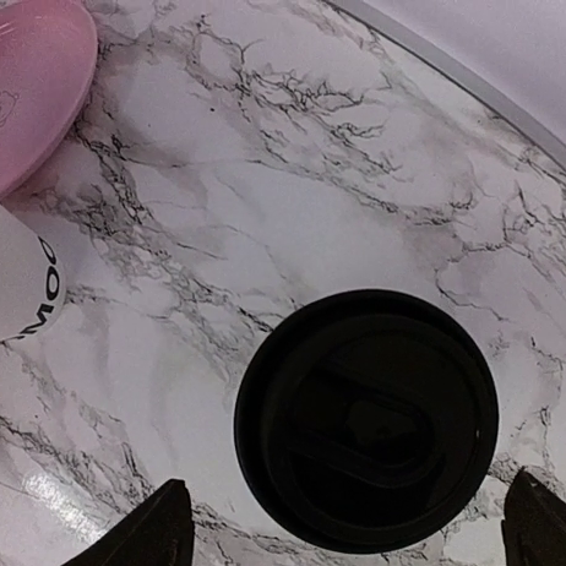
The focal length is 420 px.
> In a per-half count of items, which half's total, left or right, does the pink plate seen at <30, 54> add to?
left
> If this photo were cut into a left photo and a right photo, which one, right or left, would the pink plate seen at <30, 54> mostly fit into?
left
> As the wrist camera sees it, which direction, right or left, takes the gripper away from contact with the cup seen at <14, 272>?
right
